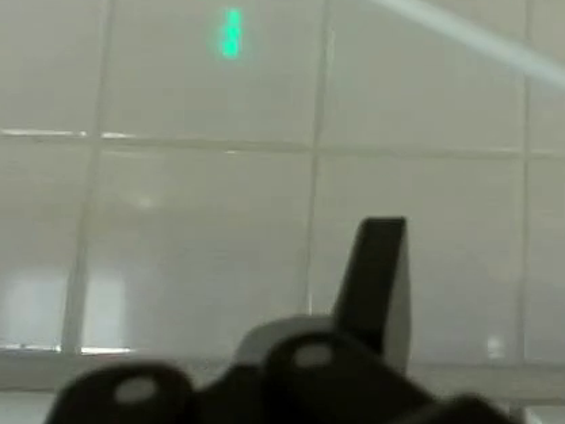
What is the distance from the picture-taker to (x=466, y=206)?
524mm

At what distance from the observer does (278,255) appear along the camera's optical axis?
0.532m

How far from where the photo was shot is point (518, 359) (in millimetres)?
510

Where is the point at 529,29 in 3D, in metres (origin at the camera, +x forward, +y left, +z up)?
(0.534, -0.135, 0.101)

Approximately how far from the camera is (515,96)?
52.9 centimetres

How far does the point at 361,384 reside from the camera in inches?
4.40

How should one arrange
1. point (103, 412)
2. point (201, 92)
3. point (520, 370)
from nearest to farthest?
point (103, 412)
point (520, 370)
point (201, 92)

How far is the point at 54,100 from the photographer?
1.825ft

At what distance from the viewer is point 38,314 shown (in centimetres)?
54.1

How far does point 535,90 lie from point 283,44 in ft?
0.460

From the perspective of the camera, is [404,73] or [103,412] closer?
[103,412]

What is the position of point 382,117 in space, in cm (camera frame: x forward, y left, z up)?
(53.6, -5.4, 5.1)

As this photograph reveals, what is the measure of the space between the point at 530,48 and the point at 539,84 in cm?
2.2

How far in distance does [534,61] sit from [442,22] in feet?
0.183

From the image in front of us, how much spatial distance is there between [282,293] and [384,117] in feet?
0.350

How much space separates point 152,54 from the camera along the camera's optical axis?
55.5 cm

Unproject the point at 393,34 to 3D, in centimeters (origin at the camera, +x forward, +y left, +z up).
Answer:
(54.2, -6.0, 9.8)

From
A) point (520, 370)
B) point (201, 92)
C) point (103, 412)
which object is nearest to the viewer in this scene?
point (103, 412)

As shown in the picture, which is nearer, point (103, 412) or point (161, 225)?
point (103, 412)

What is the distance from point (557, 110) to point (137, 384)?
449 mm

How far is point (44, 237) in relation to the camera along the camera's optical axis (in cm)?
54.6

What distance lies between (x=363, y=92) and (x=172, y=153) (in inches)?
4.12
